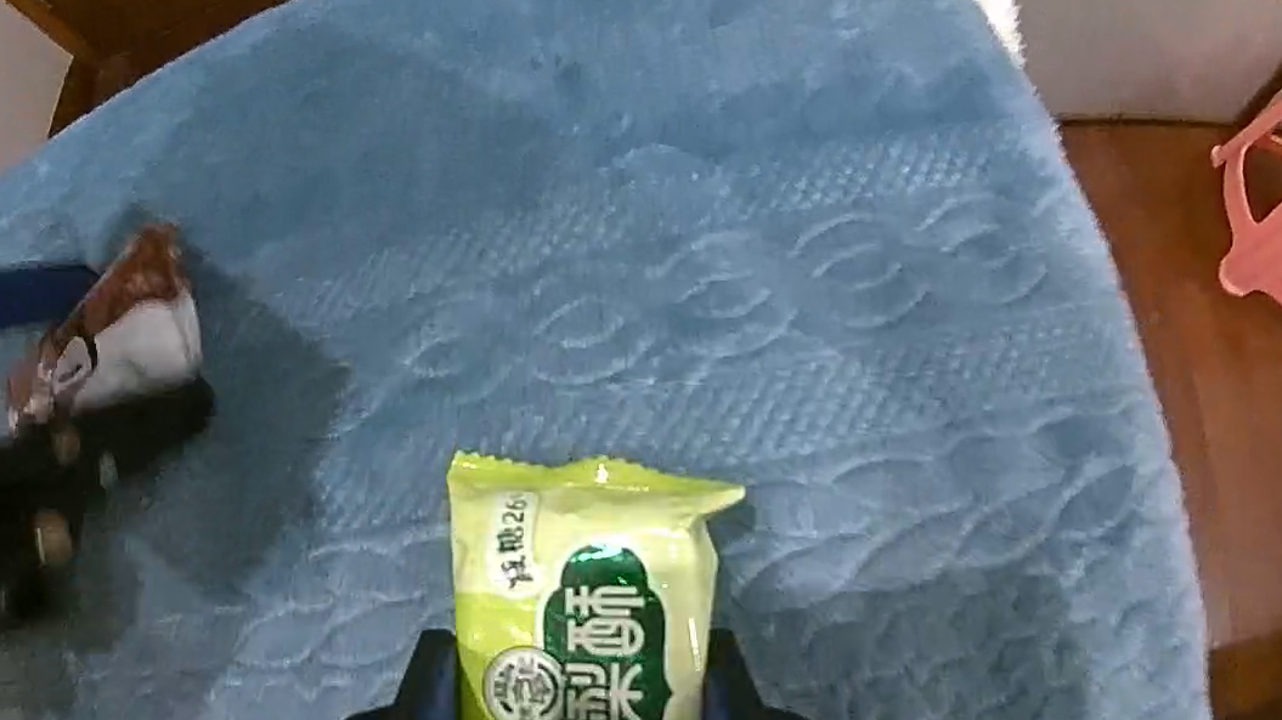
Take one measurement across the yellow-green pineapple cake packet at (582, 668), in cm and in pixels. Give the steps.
Actual size ≈ 3.7 cm
Edge pixels: (458, 665), (705, 671)
Size in pixels = √((705 − 458)² + (671 − 665)²) = 247 px
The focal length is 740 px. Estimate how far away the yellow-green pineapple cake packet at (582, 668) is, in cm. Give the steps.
Depth = focal length × actual size / size in pixels = 740 × 3.7 / 247 = 11.1 cm
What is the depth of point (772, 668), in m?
0.129
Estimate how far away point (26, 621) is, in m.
0.165
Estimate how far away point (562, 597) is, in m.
0.109
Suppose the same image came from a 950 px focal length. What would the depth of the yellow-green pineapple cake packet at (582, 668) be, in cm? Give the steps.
Depth = focal length × actual size / size in pixels = 950 × 3.7 / 247 = 14.2 cm
